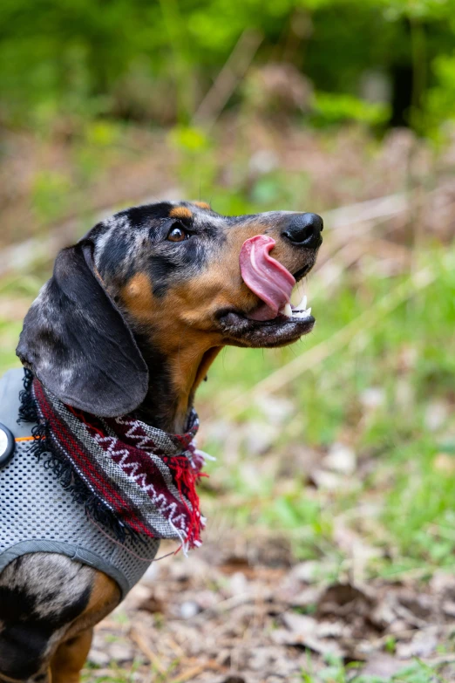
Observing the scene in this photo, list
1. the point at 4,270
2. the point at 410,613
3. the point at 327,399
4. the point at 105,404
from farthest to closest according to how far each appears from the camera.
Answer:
the point at 4,270, the point at 327,399, the point at 410,613, the point at 105,404

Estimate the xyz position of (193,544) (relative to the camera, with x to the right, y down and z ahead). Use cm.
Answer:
(-13, 76, 270)

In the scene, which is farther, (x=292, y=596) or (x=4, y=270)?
(x=4, y=270)

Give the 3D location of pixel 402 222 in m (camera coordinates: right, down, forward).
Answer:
(1.65, -1.12, 6.77)

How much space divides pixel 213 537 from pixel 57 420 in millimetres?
2167

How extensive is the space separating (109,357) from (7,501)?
0.56 meters

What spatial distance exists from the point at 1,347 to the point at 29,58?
6495mm

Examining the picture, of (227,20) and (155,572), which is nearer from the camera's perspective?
(155,572)

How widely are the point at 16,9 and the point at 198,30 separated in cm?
361

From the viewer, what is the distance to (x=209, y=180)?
7.55 metres

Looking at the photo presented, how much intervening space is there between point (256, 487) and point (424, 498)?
1.05 meters

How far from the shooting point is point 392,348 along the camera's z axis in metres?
5.40

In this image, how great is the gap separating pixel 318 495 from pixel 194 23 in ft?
21.0

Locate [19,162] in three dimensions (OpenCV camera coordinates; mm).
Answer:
(-2689, -2312, 9289)

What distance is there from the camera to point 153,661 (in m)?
3.24

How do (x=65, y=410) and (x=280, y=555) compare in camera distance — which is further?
(x=280, y=555)

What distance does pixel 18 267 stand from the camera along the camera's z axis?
25.3 ft

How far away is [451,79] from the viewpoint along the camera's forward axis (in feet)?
18.7

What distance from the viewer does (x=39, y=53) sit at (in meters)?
10.9

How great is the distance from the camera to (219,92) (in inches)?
377

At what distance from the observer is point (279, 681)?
9.84 ft

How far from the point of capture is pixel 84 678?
10.2ft

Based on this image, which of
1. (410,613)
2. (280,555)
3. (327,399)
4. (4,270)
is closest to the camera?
(410,613)
